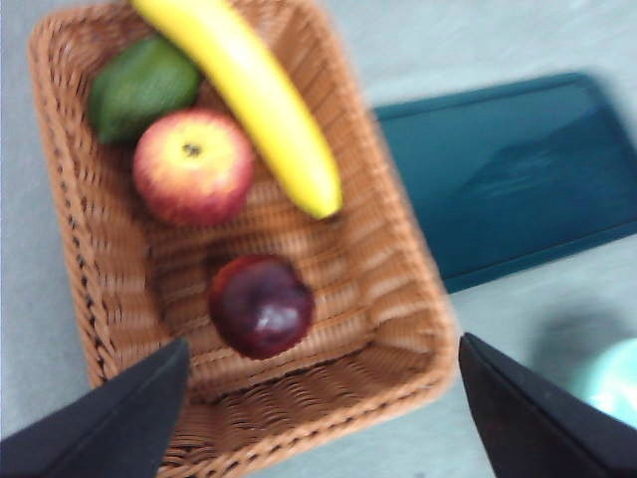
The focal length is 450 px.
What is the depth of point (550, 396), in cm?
8.7
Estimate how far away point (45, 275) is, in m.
0.292
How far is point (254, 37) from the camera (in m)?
0.299
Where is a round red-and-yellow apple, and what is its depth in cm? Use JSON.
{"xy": [192, 164], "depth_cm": 25.1}
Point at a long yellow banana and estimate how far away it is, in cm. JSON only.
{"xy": [244, 95], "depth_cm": 28.7}
